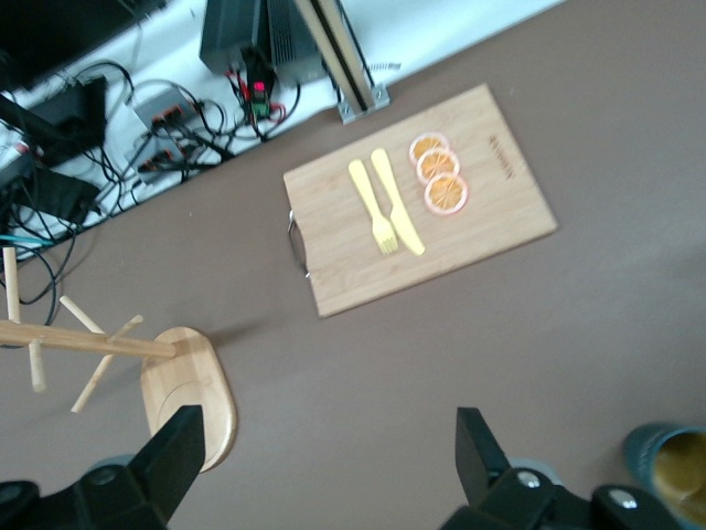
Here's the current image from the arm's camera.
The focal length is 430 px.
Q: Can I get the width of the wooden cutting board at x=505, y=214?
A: 32 centimetres
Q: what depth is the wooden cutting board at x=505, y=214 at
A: 55 centimetres
